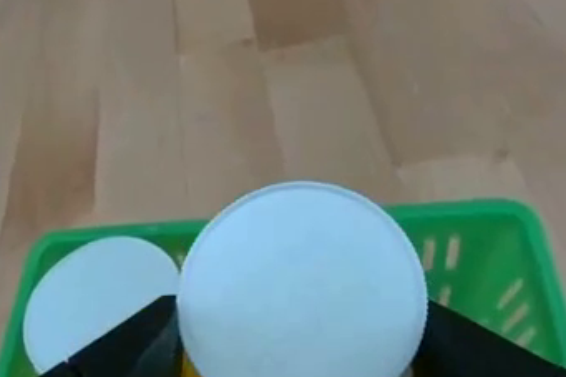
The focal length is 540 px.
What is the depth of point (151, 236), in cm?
17.3
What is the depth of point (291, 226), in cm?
10.4
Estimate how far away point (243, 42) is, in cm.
30.7
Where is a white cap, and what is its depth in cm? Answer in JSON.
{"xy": [304, 288], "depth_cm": 9.8}
